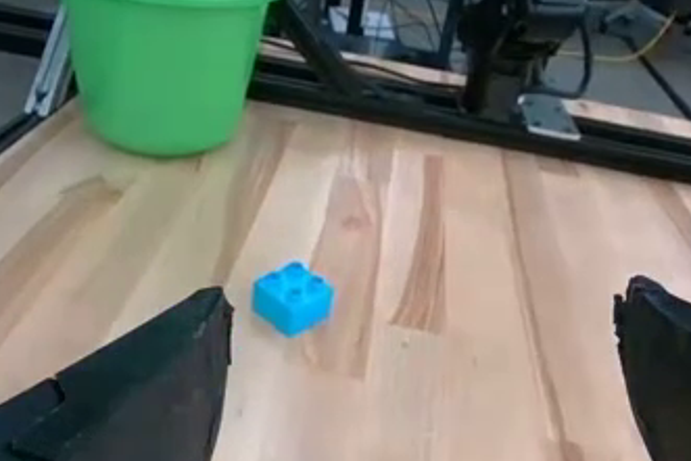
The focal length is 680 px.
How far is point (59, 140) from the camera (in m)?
0.50
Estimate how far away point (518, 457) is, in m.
0.32
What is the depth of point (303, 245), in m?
0.44
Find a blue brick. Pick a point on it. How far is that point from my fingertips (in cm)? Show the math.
Where the fingertips would meet: pixel (437, 323), depth ≈ 10.9 cm
Blue brick: pixel (289, 295), depth ≈ 36.4 cm
Ahead = object depth - fingertip depth = 36.4 - 10.9 = 25.5 cm
Right of the fingertips ≈ -5.5 cm
Down from the fingertips ≈ 2.8 cm
Total distance = √(ahead² + right² + down²) = √(25.5² + (-5.5)² + 2.8²) = 26.2 cm
